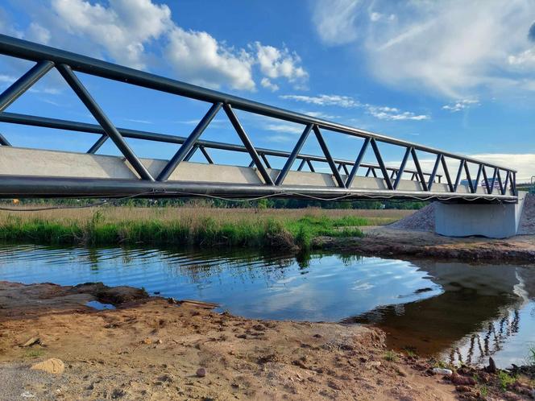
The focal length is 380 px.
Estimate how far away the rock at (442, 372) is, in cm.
483.6
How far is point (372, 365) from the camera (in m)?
4.98
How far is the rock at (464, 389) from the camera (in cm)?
430.9
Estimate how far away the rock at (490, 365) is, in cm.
508.6
